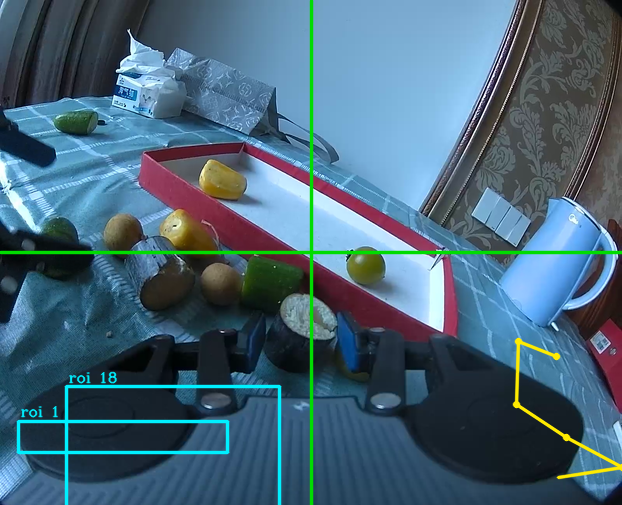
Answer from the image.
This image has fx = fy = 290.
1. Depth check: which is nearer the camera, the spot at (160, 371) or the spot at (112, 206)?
the spot at (160, 371)
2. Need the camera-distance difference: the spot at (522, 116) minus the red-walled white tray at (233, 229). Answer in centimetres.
31.6 centimetres
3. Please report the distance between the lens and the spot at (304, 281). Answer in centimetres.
20.7 centimetres
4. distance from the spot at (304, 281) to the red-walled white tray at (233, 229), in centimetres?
6.7 centimetres
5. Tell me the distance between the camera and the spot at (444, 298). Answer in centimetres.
25.8 centimetres
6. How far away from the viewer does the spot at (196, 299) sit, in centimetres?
17.1 centimetres
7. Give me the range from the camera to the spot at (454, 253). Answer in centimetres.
49.0 centimetres
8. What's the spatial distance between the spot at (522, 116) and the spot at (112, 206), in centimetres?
86.6 centimetres
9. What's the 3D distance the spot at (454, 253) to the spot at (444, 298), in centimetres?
27.7 centimetres
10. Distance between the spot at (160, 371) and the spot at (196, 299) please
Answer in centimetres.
11.1 centimetres
